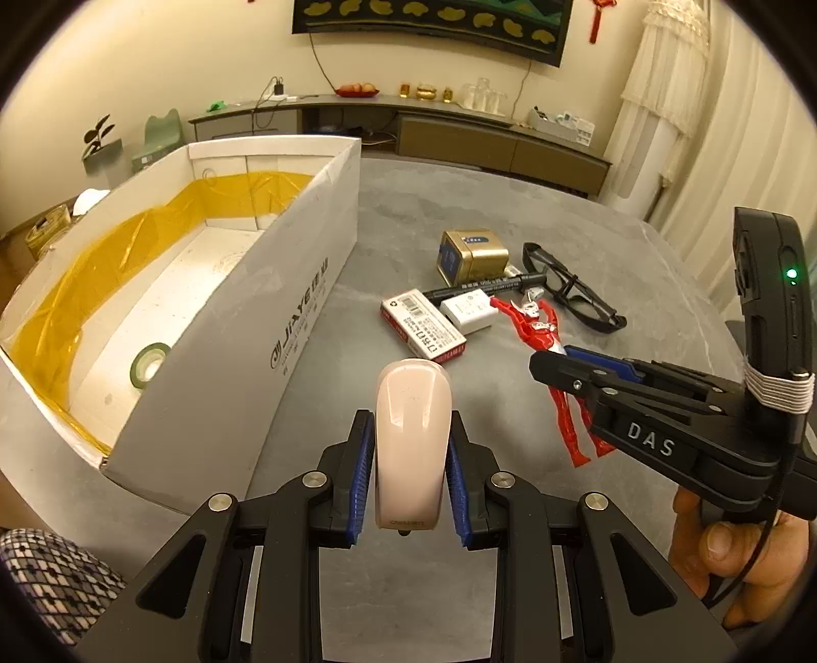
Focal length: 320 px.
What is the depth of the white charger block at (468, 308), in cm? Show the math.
Physical size ≈ 3.4 cm
Edge pixels: (463, 293), (477, 330)
Apparent size = √((477 - 463)² + (330 - 293)²) = 40 px
Distance = focal length × physical size / apparent size = 320 × 3.4 / 40 = 27.2 cm
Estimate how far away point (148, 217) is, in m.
0.238
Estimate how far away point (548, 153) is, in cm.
130.2
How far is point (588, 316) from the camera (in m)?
0.298
